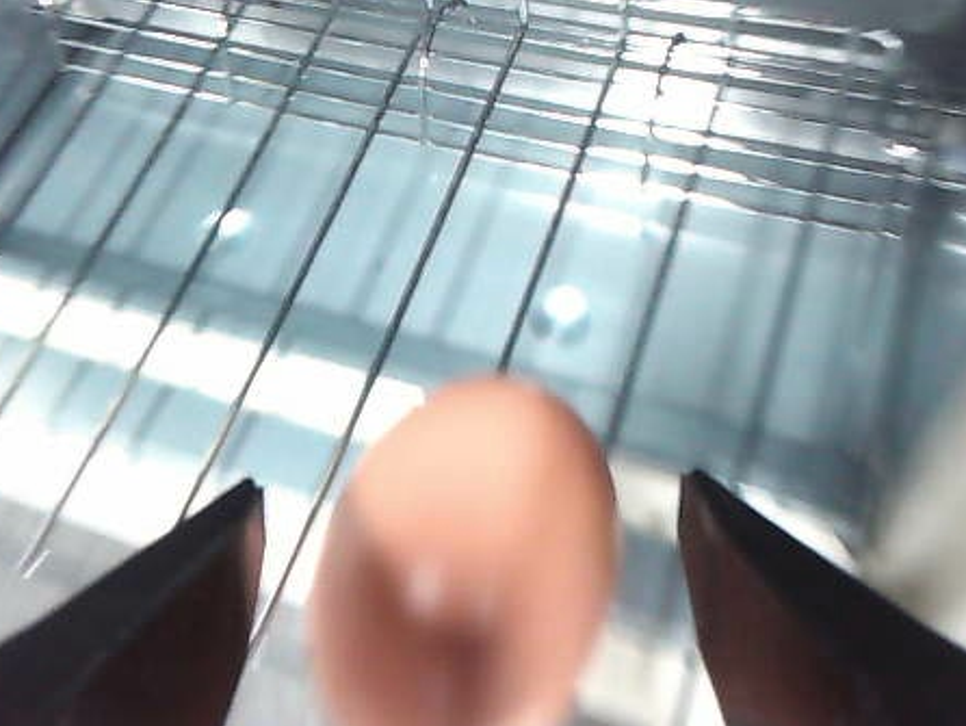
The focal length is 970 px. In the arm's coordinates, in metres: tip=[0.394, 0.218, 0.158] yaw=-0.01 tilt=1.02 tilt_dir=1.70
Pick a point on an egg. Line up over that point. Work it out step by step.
Egg: pixel (464, 579)
Where the gripper would land: (494, 539)
Error right in the image ≈ -0.004 m
Error up in the image ≈ -0.006 m
Image right, in the arm's axes = (cos(yaw), sin(yaw)) = (cos(-0.01), sin(-0.01)) = (1.000, -0.010)
Image up, in the arm's axes = (-sin(yaw), cos(yaw)) = (0.010, 1.000)
Move = error right * image right + error up * image up = -0.004 * (1.000, -0.010) + (-0.006) * (0.010, 1.000) = (-0.004, -0.006) m
New position = tip + move = (0.394, 0.218) + (-0.004, -0.006) = (0.390, 0.212) m
Distance to move = sqrt((-0.004)^2 + (-0.006)^2) = 0.007 m
Lined up before moving (within 0.02 m)? 0.007 < 0.02, so yes
